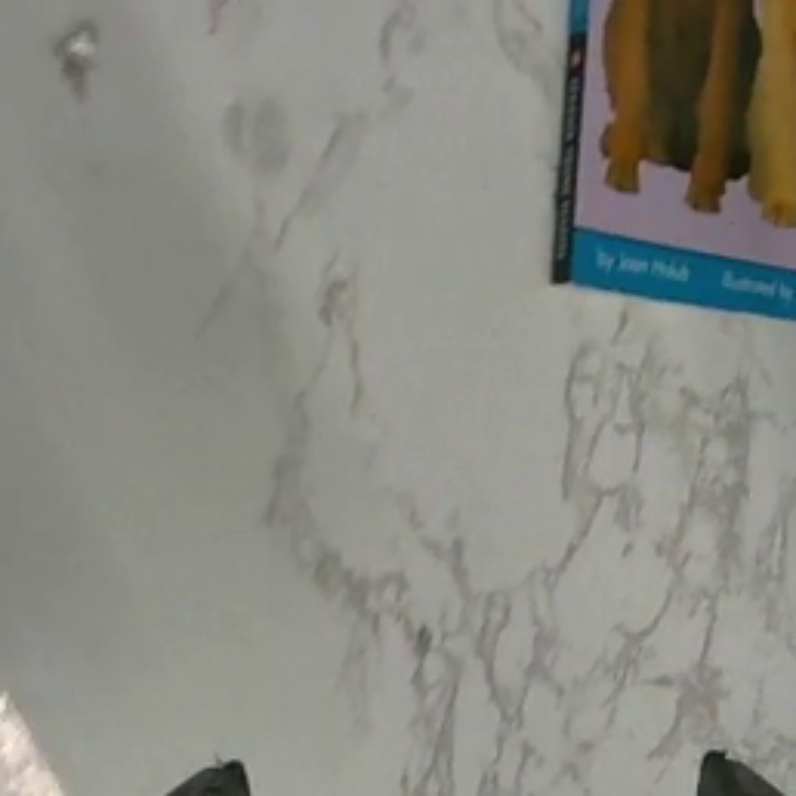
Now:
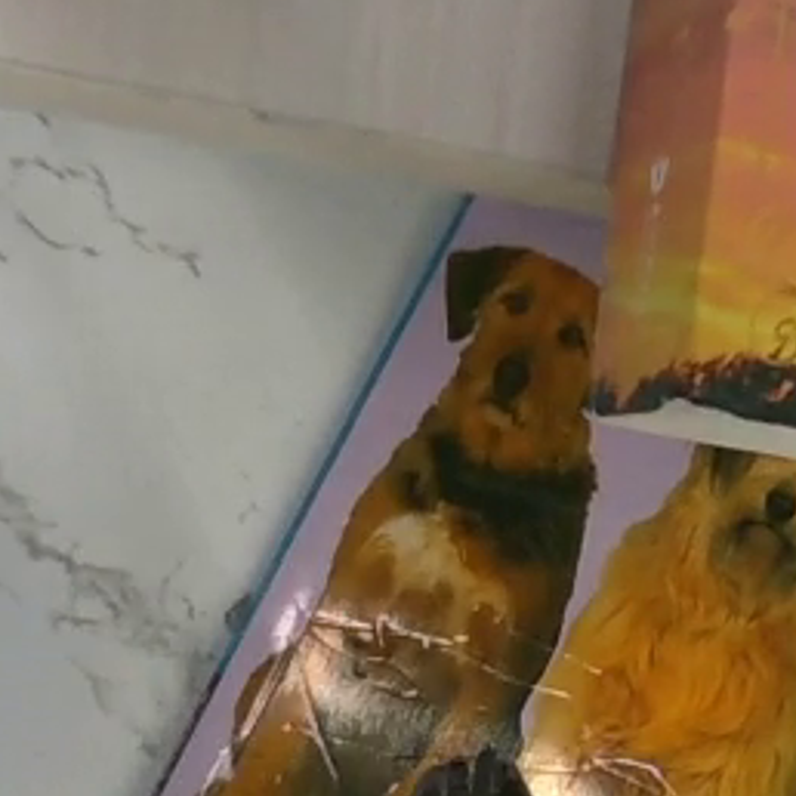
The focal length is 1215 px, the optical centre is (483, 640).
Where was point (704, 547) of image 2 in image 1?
out of view
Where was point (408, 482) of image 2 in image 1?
out of view
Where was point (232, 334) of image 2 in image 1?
out of view
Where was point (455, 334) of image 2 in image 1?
out of view
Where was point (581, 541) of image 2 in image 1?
out of view
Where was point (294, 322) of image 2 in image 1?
out of view
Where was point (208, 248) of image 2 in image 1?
out of view
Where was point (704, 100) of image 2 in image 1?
out of view
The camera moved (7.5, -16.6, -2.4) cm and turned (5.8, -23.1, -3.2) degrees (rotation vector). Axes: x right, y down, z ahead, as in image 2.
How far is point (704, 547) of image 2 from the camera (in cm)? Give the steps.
Same point in image 1: out of view, so can't triangulate
Depth by eye ~ 22.8 cm
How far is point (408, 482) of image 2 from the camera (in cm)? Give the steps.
Same point in image 1: out of view, so can't triangulate
Depth by eye ~ 21.2 cm
